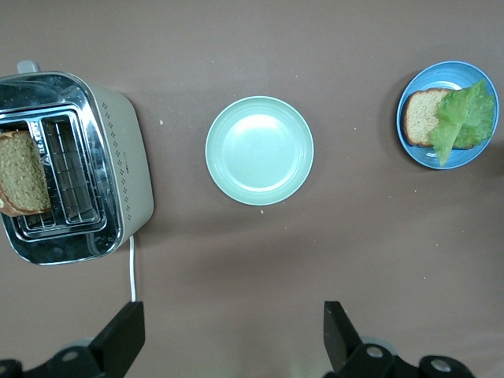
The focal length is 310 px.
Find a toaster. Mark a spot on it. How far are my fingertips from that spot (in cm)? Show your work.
Where the fingertips would meet: at (235, 307), depth ≈ 16.4 cm
Toaster: at (81, 124), depth ≈ 38.2 cm
Forward = object depth - fingertip depth = 38.2 - 16.4 = 21.8 cm
Right of the fingertips ≈ -20.8 cm
Down from the fingertips ≈ -14.8 cm
Total distance = sqrt(forward^2 + right^2 + down^2) = sqrt(21.8^2 + (-20.8)^2 + (-14.8)^2) = 33.6 cm
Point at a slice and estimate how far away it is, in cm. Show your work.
Position in the image: (24, 184)
Edges: (25, 131), (25, 214)
Size in pixels = 214 - 131 = 83 px
Real size ≈ 10.6 cm
Depth = focal length * real size / size in pixels = 310 * 10.6 / 83 = 39.6 cm
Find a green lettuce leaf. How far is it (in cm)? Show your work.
Position in the image: (465, 114)
Edges: (446, 95), (475, 145)
Size in pixels = sqrt((475 - 446)^2 + (145 - 95)^2) = 58 px
Real size ≈ 11.1 cm
Depth = focal length * real size / size in pixels = 310 * 11.1 / 58 = 59.3 cm
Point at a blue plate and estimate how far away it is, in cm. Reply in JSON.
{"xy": [453, 75], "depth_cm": 56.9}
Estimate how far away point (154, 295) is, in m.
0.62
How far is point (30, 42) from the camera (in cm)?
52.7
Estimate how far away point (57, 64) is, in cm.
53.5
